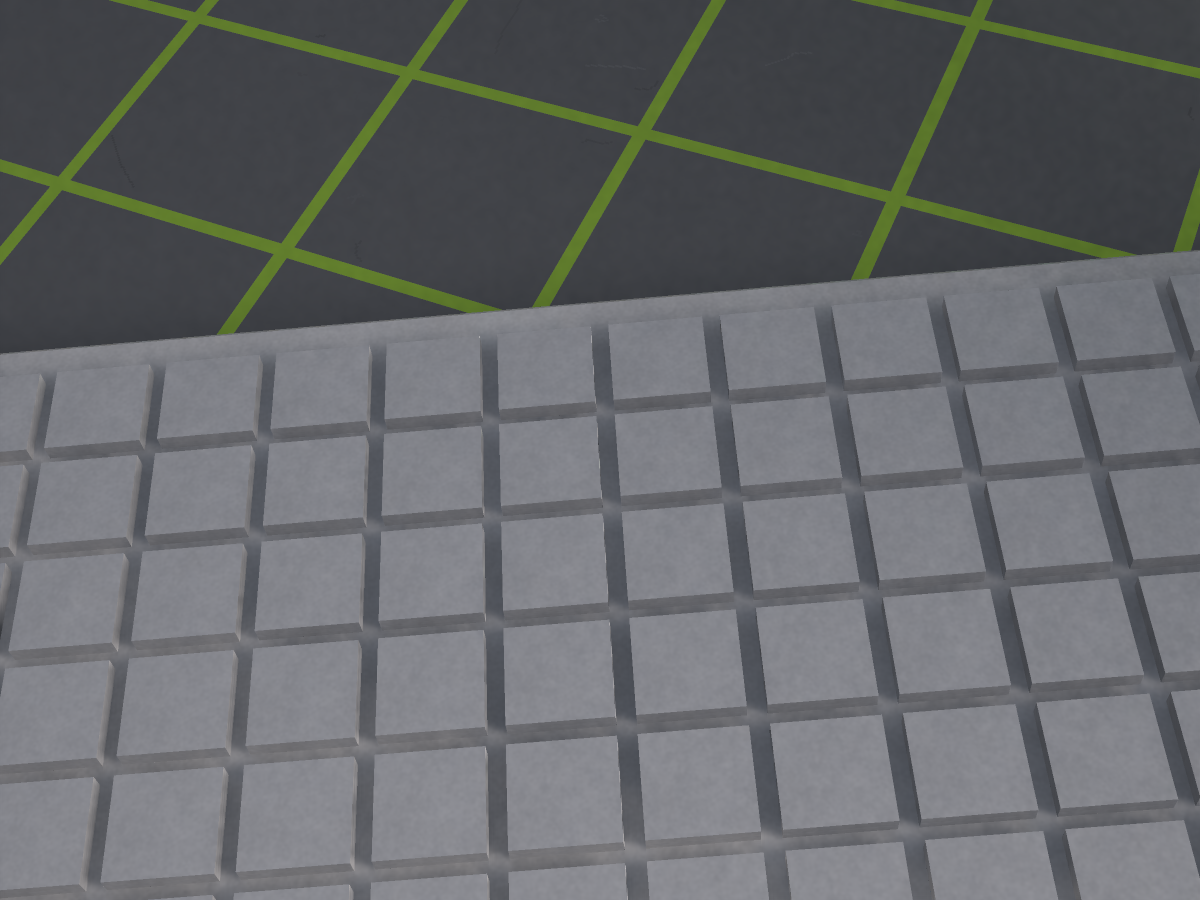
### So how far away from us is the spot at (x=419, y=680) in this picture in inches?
9.5 in

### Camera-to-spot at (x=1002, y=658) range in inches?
9.3 in

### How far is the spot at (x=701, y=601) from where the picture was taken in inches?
9.8 in

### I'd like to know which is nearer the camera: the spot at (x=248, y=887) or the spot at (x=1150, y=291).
the spot at (x=248, y=887)

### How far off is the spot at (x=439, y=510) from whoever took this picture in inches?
10.2 in

